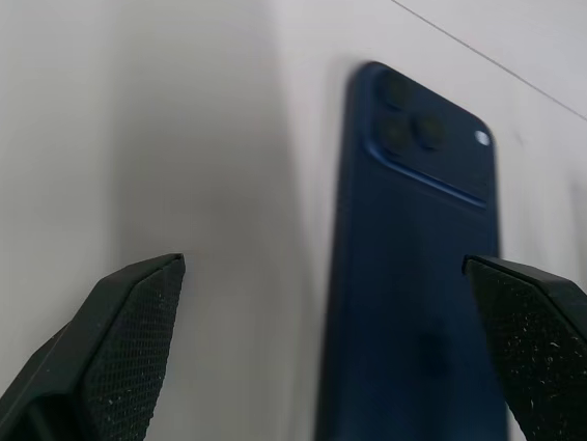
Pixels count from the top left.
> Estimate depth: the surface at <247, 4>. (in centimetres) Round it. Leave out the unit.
14
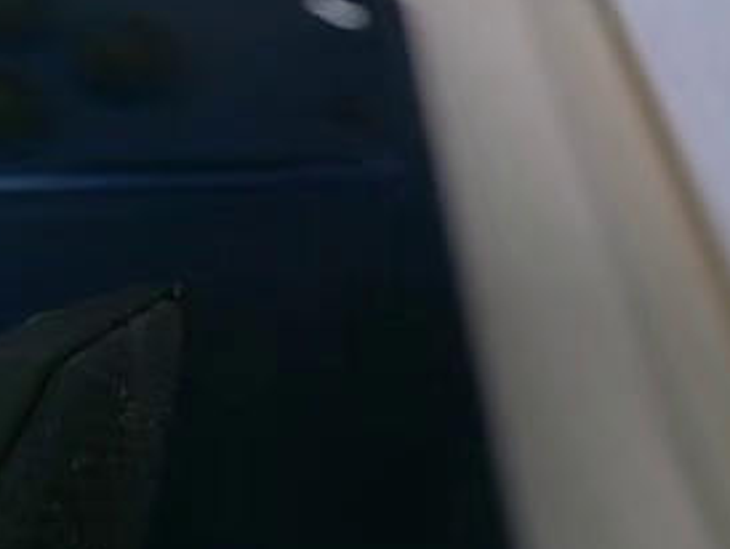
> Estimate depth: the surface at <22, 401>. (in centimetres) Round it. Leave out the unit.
7
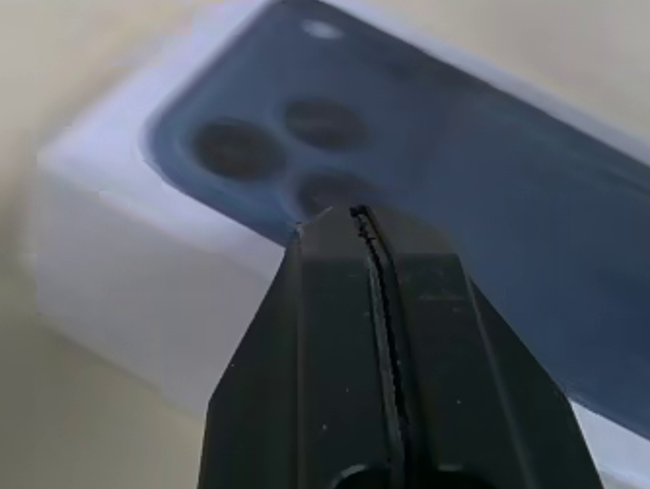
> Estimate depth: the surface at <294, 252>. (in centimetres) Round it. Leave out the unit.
8
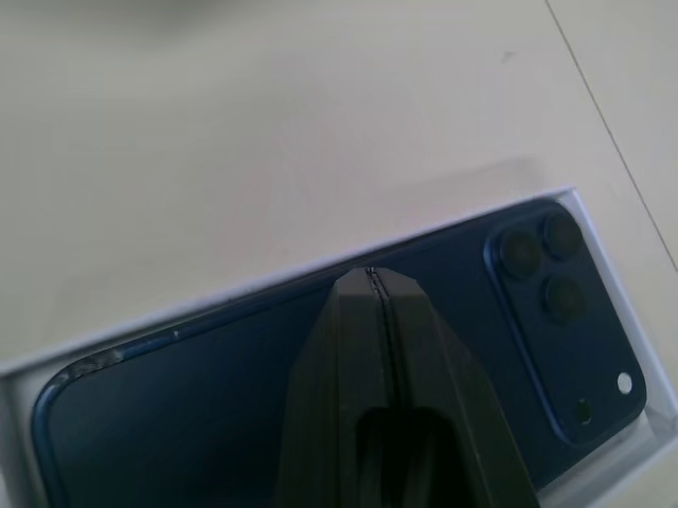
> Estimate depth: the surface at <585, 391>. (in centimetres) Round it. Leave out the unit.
13
